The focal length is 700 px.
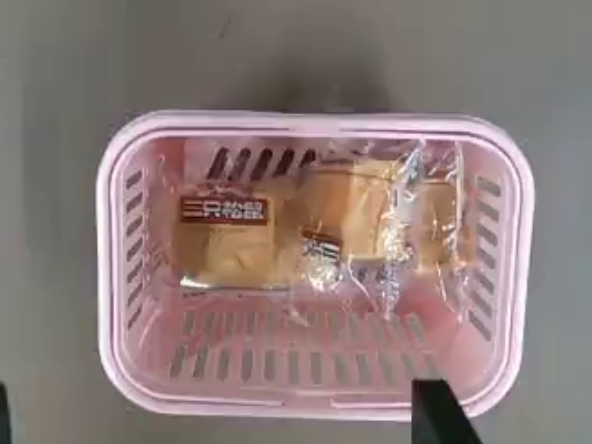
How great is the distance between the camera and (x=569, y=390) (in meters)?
0.644

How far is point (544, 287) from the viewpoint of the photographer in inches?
24.43

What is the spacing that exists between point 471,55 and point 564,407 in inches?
12.62

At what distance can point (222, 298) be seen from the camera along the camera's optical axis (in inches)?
23.74

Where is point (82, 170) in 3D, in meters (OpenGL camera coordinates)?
(-0.183, 0.044, -0.588)

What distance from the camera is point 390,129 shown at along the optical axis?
43.7 cm

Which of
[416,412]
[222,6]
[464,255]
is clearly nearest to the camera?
[416,412]

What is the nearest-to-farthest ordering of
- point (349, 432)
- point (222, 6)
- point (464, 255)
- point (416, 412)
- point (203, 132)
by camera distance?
1. point (416, 412)
2. point (203, 132)
3. point (464, 255)
4. point (222, 6)
5. point (349, 432)

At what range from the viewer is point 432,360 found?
1.726ft

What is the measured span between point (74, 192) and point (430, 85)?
314 millimetres

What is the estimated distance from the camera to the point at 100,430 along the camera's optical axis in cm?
64.6

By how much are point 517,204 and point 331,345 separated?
0.185 m

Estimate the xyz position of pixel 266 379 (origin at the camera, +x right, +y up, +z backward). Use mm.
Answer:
(-22, -110, -508)

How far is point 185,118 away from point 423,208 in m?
0.176

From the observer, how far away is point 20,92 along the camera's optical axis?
57.0 centimetres

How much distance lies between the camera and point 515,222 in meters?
0.458

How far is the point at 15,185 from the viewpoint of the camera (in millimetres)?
590

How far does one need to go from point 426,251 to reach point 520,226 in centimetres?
7.4

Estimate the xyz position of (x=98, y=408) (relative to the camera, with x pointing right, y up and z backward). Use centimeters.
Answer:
(-17.9, -16.7, -64.2)

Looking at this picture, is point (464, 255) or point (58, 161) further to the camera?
point (58, 161)

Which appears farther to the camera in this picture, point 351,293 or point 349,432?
point 349,432

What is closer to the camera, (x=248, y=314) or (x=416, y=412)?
(x=416, y=412)

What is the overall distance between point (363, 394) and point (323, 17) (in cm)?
29.2
